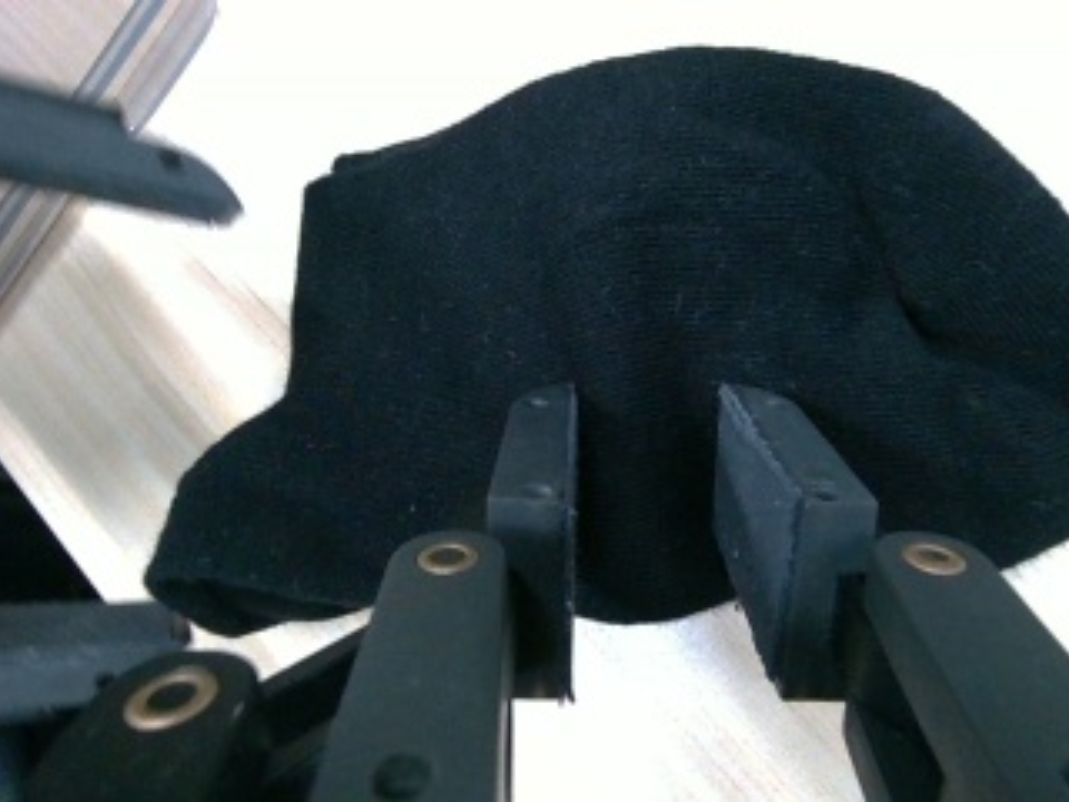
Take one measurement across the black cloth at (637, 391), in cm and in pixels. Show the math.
Real size: about 7.7 cm
Edge pixels: (586, 67), (673, 615)
Size in the image = sqrt((673 - 586)^2 + (615 - 67)^2) = 555 px
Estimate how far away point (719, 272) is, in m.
0.091
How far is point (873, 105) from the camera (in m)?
0.088
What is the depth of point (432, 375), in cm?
11.4
